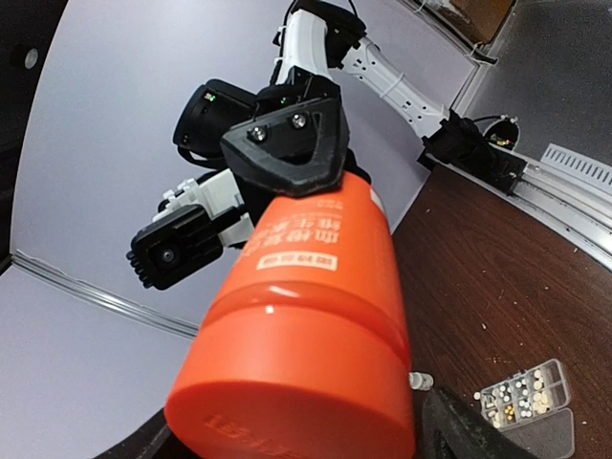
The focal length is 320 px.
Quick one: the surface at column 490, row 270 nearer the lens than the surface at column 148, row 279? (yes/no)
No

Checking: how far is the surface at column 555, row 263 from my camera right now? Reply in plain English.
I'd estimate 370 millimetres.

Estimate the camera's range to the surface at column 174, row 337. Reply in plain English.
842 millimetres.

Depth estimate for the surface at column 515, row 143, please. Reply in plain English.
That's 499 millimetres.

